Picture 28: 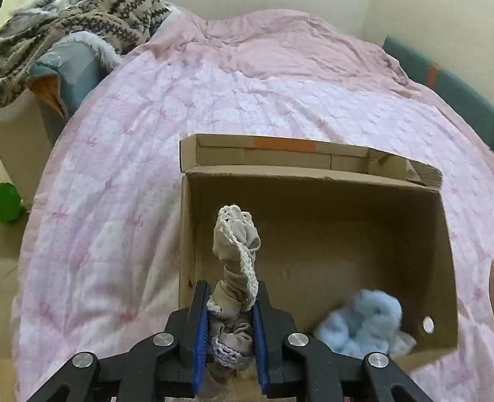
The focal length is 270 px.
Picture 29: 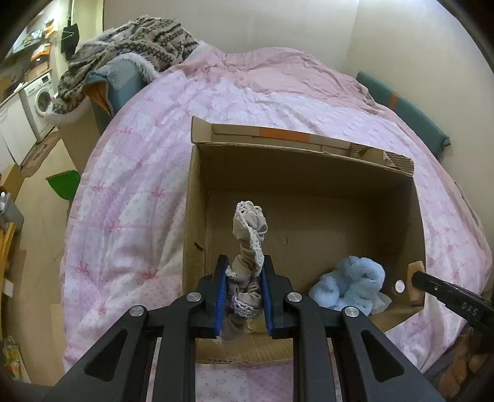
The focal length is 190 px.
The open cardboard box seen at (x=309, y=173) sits 20.5 cm from the camera.
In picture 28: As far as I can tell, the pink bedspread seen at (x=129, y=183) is 37.8 cm from the camera.
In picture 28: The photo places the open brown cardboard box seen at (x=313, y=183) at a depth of 23.5 cm.
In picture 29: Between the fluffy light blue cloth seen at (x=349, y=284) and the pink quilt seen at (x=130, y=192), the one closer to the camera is the fluffy light blue cloth.
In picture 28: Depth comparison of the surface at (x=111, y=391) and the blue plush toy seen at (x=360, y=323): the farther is the blue plush toy seen at (x=360, y=323).
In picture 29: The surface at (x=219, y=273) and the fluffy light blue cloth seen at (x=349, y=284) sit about 17.5 cm from each other.
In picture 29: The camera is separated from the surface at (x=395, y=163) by 22.3 cm.
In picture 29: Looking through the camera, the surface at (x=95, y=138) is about 49.9 cm away.
